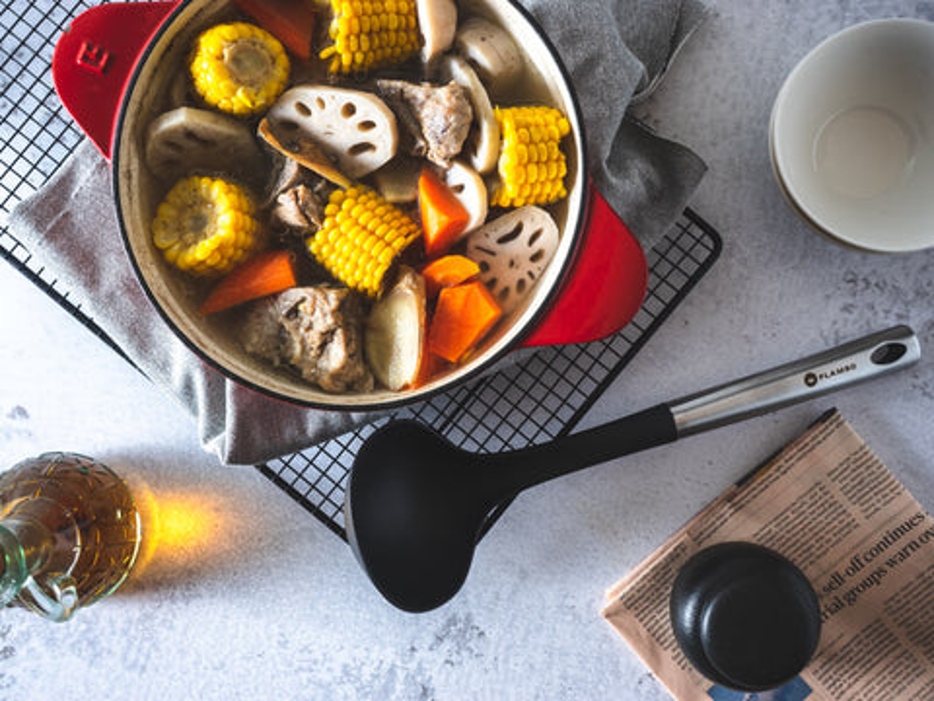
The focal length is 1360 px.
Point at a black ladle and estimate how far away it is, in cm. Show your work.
Location: (462, 489)
Edge pixels: (349, 536), (913, 337)
Size in pixels = sqrt((913 - 349)^2 + (536 - 337)^2) = 598 px
True size: about 33.0 cm
Depth = focal length * true size / size in pixels = 1360 * 33.0 / 598 = 75.1 cm
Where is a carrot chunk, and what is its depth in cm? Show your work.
Location: (253, 281)
Edge pixels: (201, 306), (294, 259)
Size in pixels = sqrt((294 - 201)^2 + (306 - 259)^2) = 104 px
True size: about 5.1 cm
Depth = focal length * true size / size in pixels = 1360 * 5.1 / 104 = 66.7 cm
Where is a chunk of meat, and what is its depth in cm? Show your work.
Location: (312, 335)
Edge pixels: (248, 308), (372, 374)
Size in pixels = sqrt((372 - 248)^2 + (374 - 308)^2) = 140 px
True size: about 6.9 cm
Depth = focal length * true size / size in pixels = 1360 * 6.9 / 140 = 67.0 cm
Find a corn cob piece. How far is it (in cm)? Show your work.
Location: (207, 226)
Edge pixels: (152, 224), (259, 228)
Size in pixels = sqrt((259 - 152)^2 + (228 - 224)^2) = 107 px
True size: about 5.1 cm
Depth = focal length * true size / size in pixels = 1360 * 5.1 / 107 = 64.8 cm
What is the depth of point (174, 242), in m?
0.65
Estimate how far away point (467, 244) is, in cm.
67.7
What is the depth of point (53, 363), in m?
0.81
